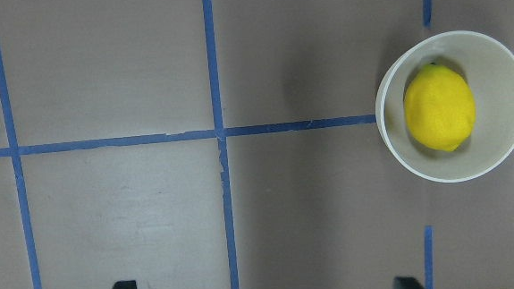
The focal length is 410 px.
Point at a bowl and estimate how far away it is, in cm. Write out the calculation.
Pixel: (475, 55)
Opposite edges: (444, 32), (444, 182)
Span in pixels = 182 − 32 = 150 px
Real span ≈ 14.9 cm
Depth = focal length × real span / span in pixels = 410 × 14.9 / 150 = 40.7 cm
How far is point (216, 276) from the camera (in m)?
0.508
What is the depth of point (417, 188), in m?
0.494
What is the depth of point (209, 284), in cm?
50.9
